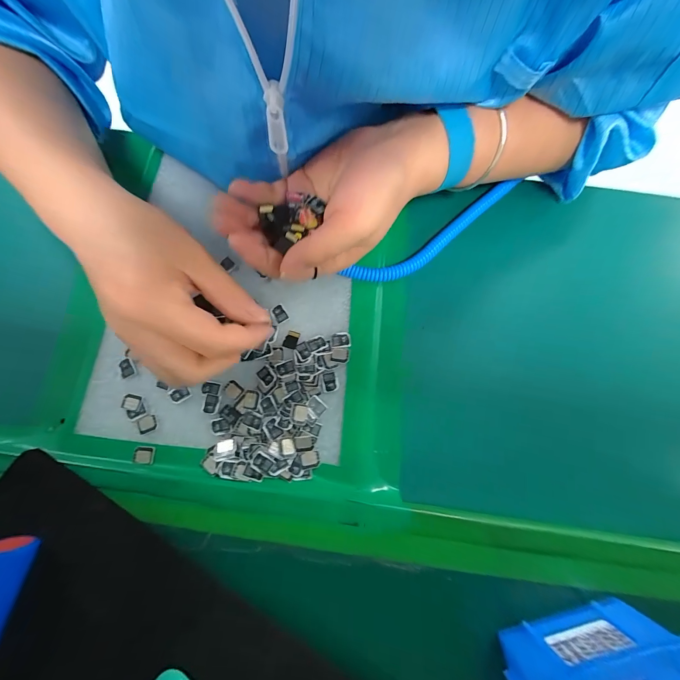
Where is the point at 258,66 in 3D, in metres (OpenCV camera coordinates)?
(-0.037, -0.125, 0.140)

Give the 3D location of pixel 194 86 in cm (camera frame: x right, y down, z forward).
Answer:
(-7.8, -13.6, 16.4)

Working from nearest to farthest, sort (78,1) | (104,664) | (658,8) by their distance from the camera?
(658,8) → (78,1) → (104,664)

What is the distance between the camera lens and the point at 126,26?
14.9 cm

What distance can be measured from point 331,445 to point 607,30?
284 mm

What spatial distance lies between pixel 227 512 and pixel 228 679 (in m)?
0.09

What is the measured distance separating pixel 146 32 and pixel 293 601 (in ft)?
1.15

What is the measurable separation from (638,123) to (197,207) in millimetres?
344

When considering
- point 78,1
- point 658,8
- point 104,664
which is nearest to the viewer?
point 658,8

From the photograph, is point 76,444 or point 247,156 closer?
point 247,156

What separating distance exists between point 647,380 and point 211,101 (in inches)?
43.49

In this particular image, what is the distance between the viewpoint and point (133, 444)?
23.1cm

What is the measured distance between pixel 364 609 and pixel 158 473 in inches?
7.12

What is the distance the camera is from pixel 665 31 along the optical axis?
0.496 ft

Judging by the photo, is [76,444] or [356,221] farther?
[76,444]

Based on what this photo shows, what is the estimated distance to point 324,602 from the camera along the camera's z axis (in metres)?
0.22

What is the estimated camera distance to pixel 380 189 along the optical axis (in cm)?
17.8

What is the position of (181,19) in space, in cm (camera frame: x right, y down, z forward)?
(-7.2, -14.6, 13.9)

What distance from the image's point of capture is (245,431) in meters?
0.23

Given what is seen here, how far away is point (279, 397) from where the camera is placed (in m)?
0.23

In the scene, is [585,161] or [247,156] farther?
[585,161]

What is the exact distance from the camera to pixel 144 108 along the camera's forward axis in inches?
7.45

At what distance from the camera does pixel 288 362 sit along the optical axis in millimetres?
238
